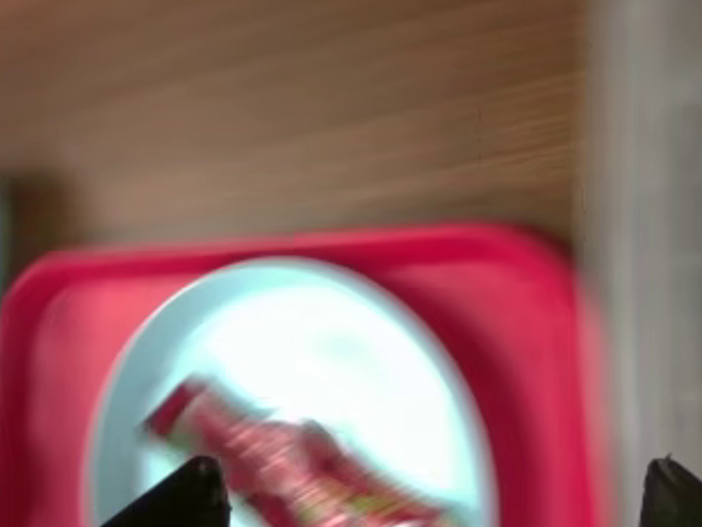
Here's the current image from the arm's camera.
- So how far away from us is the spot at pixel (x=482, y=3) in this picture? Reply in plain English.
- Somewhere near 28.8 centimetres.
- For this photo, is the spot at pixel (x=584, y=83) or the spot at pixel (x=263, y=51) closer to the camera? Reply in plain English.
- The spot at pixel (x=584, y=83) is closest.
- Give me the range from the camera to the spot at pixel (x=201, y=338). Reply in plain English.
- Maybe 32.8 centimetres.
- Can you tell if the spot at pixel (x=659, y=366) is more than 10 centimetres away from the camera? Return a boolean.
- true
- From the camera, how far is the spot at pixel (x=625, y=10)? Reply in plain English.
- Its depth is about 26.0 centimetres.
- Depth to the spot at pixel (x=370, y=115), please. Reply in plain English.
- The camera is 31.0 centimetres from the spot at pixel (x=370, y=115).
